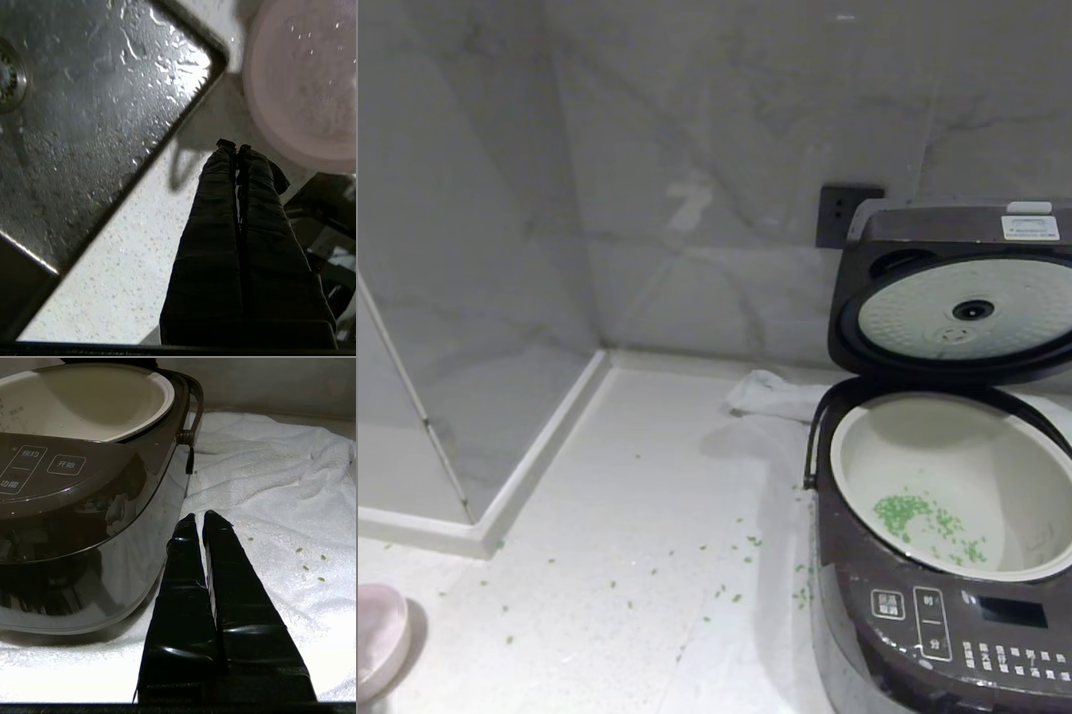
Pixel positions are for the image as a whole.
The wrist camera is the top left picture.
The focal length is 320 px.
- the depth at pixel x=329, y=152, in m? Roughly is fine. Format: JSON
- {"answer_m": 0.22}
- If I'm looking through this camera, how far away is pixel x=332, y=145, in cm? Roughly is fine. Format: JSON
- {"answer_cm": 22}
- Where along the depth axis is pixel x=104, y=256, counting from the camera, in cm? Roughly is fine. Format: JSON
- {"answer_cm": 30}
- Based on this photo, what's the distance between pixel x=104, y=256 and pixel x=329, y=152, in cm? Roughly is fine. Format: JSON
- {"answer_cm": 21}
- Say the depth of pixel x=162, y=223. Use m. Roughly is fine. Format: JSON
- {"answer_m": 0.28}
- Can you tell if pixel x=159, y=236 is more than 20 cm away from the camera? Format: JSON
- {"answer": true}
